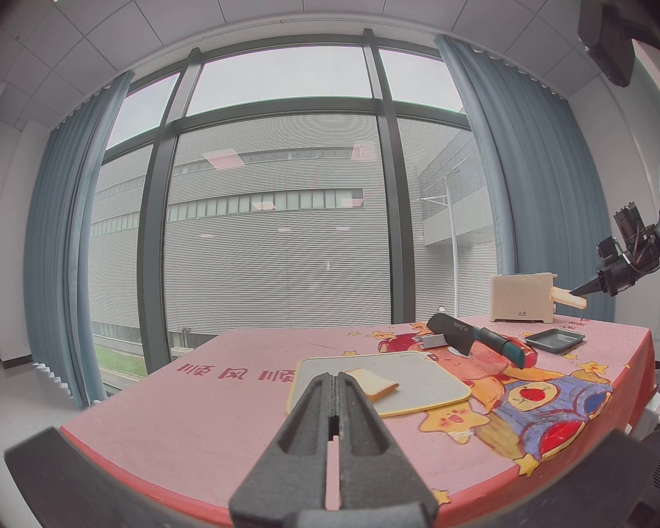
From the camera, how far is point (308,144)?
116.2 centimetres.
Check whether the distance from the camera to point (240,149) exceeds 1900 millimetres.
No.
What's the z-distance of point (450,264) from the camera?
111.3 centimetres.
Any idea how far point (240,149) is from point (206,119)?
38.5 centimetres.
